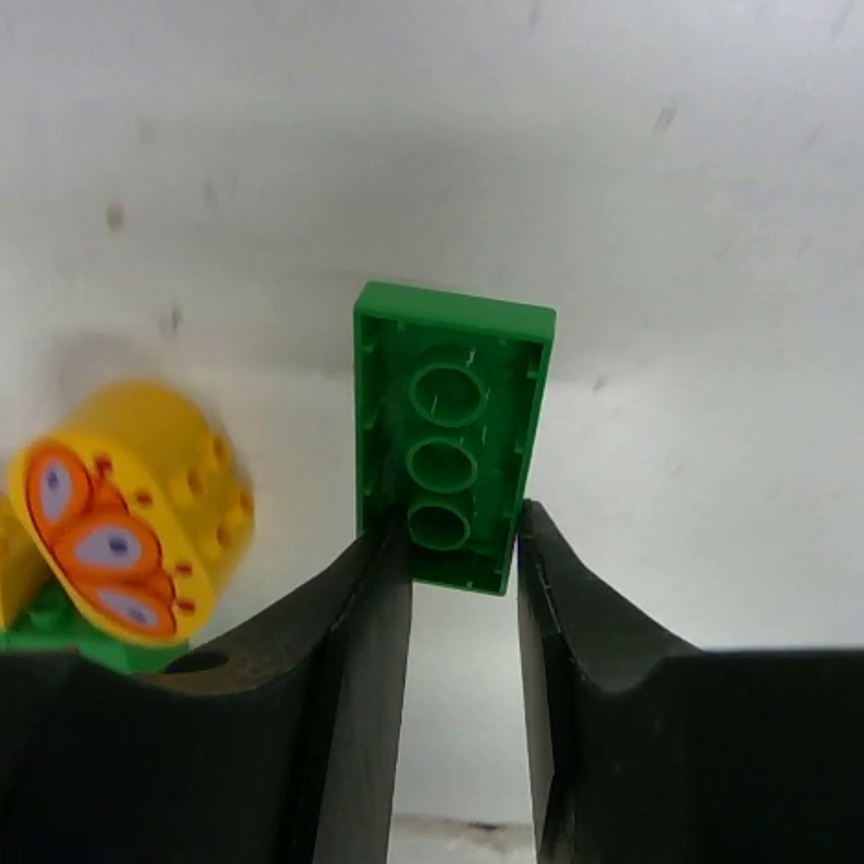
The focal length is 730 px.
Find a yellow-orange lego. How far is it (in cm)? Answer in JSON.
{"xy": [129, 496], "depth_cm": 16.9}
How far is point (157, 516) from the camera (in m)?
0.17
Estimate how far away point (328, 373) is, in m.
0.19
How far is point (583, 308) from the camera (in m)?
0.18
